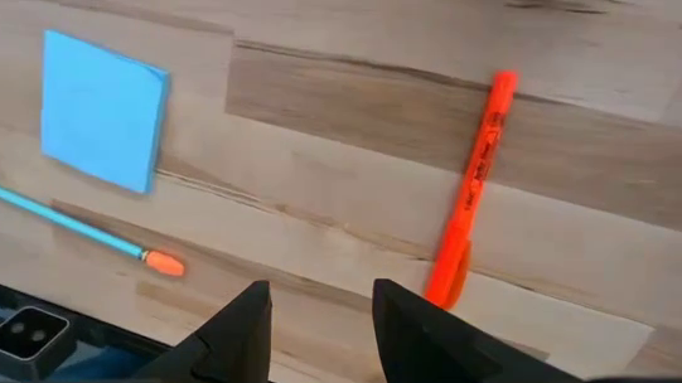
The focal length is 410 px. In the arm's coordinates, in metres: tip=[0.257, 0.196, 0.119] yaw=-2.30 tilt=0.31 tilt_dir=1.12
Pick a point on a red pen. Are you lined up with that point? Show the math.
Red pen: pixel (472, 188)
Spot straight below the gripper: (379, 165)
Gap right in the image ≈ 0.048 m
Gap up in the image ≈ -0.007 m
Image right, in the arm's axes = (cos(yaw), sin(yaw)) = (cos(-2.30), sin(-2.30)) = (-0.666, -0.746)
Image up, in the arm's axes = (-sin(yaw), cos(yaw)) = (0.746, -0.666)
Move = gap right × image right + gap up × image up = 0.048 × (-0.666, -0.746) + (-0.007) × (0.746, -0.666) = (-0.037, -0.031) m
Goal = tip + move = (0.257, 0.196) + (-0.037, -0.031) = (0.220, 0.165) m
Distance to move = √((-0.037)² + (-0.031)²) = 0.048 m
Lined up (within 0.02 m)? 0.048 ≥ 0.02, so no
